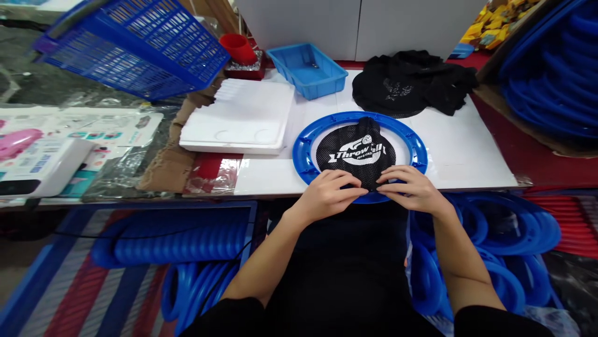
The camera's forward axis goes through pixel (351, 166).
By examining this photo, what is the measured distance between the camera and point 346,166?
332mm

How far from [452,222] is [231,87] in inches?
23.82

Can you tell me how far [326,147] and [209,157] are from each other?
0.25 meters

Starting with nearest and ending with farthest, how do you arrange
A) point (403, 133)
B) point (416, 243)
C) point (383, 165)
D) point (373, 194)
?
point (373, 194)
point (383, 165)
point (403, 133)
point (416, 243)

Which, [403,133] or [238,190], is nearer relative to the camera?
[238,190]

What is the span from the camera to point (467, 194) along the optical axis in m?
0.68

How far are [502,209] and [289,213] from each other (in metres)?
0.94

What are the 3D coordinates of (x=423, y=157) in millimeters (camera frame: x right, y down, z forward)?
(165, -28, 344)

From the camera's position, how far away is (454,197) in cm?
69.3

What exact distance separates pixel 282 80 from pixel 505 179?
66.0 cm

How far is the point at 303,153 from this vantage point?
0.32 metres

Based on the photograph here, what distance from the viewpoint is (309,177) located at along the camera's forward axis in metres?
0.31

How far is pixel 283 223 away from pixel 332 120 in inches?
12.12

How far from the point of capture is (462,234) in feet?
0.98

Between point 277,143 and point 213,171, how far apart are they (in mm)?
157

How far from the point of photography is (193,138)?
0.29m

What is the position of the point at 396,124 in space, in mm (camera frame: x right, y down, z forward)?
(113, -141, 373)

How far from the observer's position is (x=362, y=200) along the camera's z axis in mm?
290

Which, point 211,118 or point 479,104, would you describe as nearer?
point 211,118

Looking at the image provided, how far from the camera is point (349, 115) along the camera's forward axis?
376 millimetres

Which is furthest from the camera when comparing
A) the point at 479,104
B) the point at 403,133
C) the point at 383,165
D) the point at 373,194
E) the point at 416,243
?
the point at 416,243

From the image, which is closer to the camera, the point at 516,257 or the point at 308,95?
the point at 308,95

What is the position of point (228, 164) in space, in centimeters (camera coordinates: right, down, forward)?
(-26.2, -0.8, 32.4)
